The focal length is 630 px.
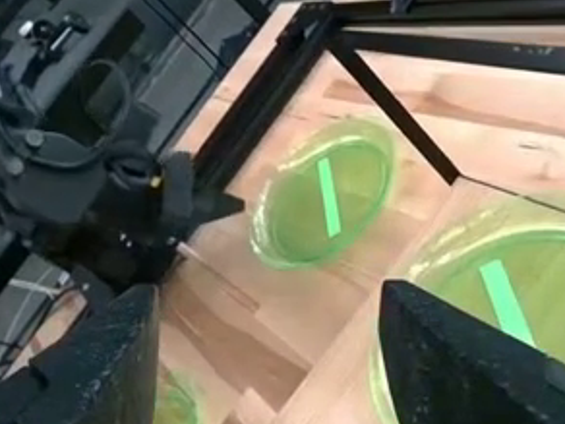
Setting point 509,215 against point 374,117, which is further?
point 374,117

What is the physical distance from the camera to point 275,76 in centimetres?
73.5

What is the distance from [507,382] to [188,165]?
0.424 m

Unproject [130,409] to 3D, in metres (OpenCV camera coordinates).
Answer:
(-0.020, 0.026, 0.082)

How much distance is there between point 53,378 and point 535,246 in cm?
31.9

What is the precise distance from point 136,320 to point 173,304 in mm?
562

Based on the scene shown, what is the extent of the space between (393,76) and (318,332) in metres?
0.265

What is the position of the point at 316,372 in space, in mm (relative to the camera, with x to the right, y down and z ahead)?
(20, 99, 396)

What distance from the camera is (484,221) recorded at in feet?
1.211

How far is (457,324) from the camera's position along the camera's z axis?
90 mm

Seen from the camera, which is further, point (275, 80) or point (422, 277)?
point (275, 80)

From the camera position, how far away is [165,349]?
602mm

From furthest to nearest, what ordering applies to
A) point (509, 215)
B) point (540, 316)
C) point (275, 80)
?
point (275, 80), point (509, 215), point (540, 316)

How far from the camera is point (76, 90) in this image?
36.53 inches

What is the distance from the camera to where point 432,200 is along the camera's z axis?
1.592ft

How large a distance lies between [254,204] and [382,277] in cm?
20.5

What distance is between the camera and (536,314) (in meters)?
0.324

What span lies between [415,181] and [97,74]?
2.013ft

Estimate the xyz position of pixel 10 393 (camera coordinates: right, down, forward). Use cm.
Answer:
(-2.9, 1.9, 6.4)

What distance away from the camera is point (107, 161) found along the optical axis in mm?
476

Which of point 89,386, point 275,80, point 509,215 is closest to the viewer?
point 89,386

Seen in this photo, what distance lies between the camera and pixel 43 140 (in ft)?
1.424

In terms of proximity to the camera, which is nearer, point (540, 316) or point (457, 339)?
point (457, 339)
